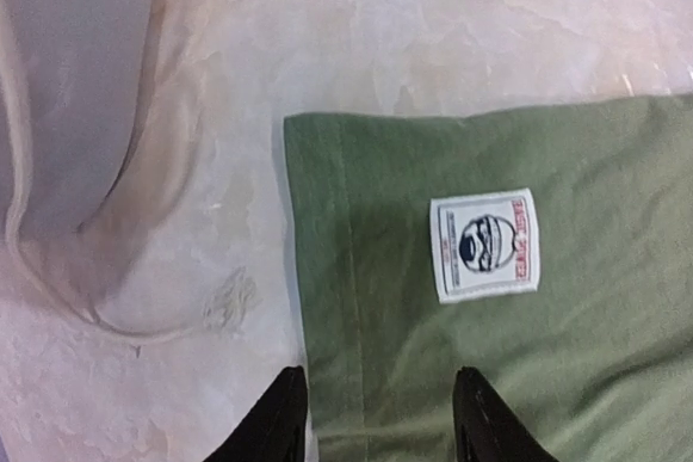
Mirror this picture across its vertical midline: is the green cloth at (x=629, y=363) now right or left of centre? left
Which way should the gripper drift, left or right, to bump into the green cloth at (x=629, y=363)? right
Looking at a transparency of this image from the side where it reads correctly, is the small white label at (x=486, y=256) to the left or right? right
